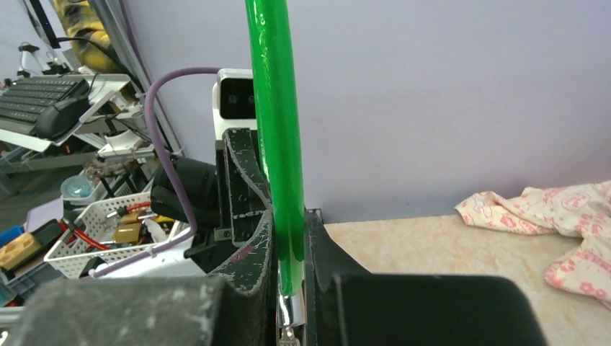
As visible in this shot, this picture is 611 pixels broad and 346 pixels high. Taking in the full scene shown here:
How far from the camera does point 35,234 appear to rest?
1859mm

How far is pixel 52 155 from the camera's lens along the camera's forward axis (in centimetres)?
275.5

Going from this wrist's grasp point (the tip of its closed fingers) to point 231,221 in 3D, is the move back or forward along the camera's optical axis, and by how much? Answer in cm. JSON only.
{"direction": "forward", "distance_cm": 11.8}

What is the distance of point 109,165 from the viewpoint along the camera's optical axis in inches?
56.77

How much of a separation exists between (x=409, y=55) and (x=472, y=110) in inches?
6.65

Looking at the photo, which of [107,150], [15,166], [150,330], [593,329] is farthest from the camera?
[15,166]

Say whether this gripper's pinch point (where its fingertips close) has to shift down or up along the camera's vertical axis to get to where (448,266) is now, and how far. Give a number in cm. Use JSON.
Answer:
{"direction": "down", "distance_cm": 15.0}

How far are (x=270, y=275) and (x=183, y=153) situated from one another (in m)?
0.69

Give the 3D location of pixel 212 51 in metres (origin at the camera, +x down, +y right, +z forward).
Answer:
(-0.228, -0.171, 0.571)

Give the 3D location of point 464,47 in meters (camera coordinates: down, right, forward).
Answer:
(-0.218, 0.273, 0.531)

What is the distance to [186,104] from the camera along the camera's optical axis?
642 millimetres

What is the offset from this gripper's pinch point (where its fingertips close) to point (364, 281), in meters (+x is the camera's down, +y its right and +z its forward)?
(-0.009, 0.010, -0.115)

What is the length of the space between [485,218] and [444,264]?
5.36 inches

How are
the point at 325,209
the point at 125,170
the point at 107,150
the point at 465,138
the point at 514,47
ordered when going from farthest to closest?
the point at 125,170
the point at 107,150
the point at 325,209
the point at 465,138
the point at 514,47

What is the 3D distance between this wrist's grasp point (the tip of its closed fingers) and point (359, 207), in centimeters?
63.1

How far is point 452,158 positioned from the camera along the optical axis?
0.66m

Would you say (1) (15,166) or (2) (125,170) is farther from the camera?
(1) (15,166)

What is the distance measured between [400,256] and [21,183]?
3773 millimetres

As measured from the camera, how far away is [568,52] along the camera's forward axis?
0.52 metres

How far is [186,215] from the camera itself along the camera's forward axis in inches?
12.68

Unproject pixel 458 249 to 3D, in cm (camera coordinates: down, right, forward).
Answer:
(14.6, 29.9, 60.6)

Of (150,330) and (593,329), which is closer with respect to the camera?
(150,330)

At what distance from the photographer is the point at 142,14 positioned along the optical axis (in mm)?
548

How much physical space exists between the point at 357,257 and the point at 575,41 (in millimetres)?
533

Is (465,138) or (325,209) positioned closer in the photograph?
(465,138)

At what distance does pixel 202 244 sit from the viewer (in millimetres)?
375

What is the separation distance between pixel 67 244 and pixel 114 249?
0.10 meters
